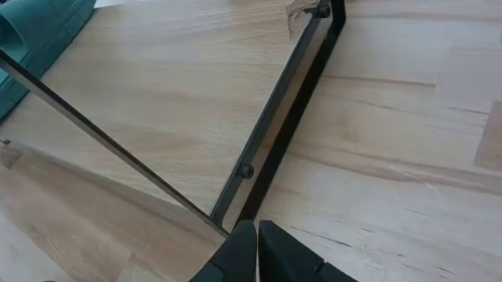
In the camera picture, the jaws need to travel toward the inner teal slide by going up.
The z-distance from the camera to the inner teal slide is 36.3cm.
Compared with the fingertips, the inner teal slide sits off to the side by 22.5cm left.
